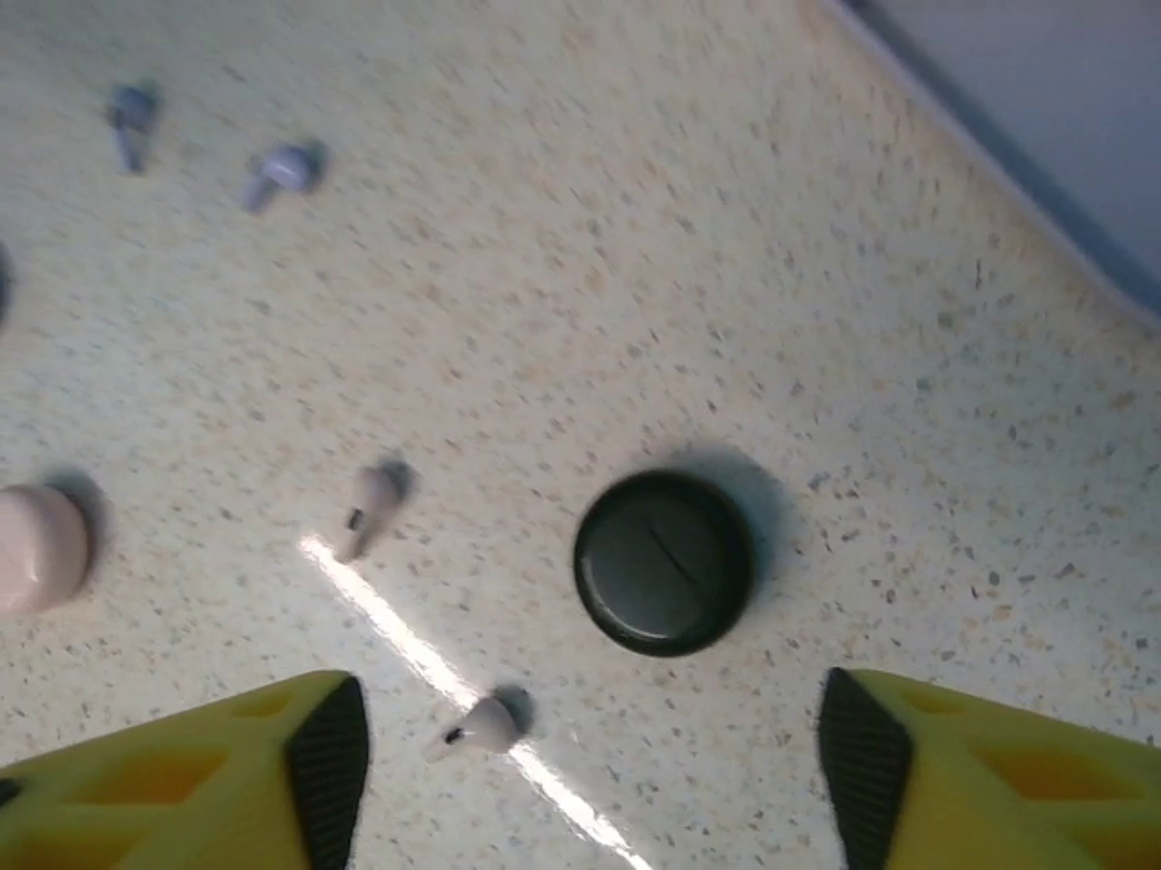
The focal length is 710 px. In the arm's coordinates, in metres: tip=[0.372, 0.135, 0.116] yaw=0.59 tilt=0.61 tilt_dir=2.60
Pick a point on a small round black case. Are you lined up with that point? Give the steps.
Small round black case: pixel (666, 560)
Where the gripper would land, going straight down: (694, 610)
Error right in the image: about -0.006 m
Error up in the image: about 0.012 m
Image right, in the arm's axes = (cos(yaw), sin(yaw)) = (cos(0.59), sin(0.59)) = (0.831, 0.556)
Image up, in the arm's axes = (-sin(yaw), cos(yaw)) = (-0.556, 0.831)
Move = error right * image right + error up * image up = -0.006 * (0.831, 0.556) + 0.012 * (-0.556, 0.831) = (-0.012, 0.007) m
Target = tip + move = (0.372, 0.135) + (-0.012, 0.007) = (0.360, 0.142) m
Length of the move = sqrt((-0.012)^2 + 0.007^2) = 0.014 m
Lined up (within 0.02 m)? 0.014 < 0.02, so yes
